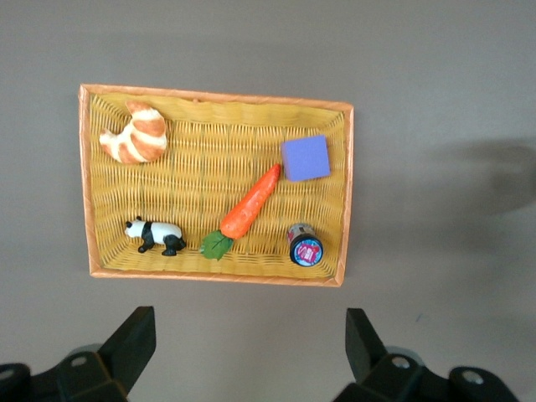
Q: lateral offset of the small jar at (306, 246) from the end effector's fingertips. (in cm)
Roughly 6.1 centimeters to the right for the small jar at (306, 246).

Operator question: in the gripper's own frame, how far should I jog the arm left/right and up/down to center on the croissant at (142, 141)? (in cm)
Aligning the claw with the croissant at (142, 141) in the tool frame takes 17.8 centimeters to the left and 12.6 centimeters up.

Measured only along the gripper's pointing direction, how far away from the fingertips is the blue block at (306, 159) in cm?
Approx. 32.3 centimeters.

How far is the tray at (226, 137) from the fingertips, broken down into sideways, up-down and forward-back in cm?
6.2 centimeters to the left, 13.8 centimeters up and 37.8 centimeters forward to get there.

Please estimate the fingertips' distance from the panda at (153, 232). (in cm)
It's 39.1 centimeters.

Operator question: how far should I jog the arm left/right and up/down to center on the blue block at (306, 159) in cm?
Move 6.2 centimeters to the right and 10.0 centimeters up to align with the blue block at (306, 159).

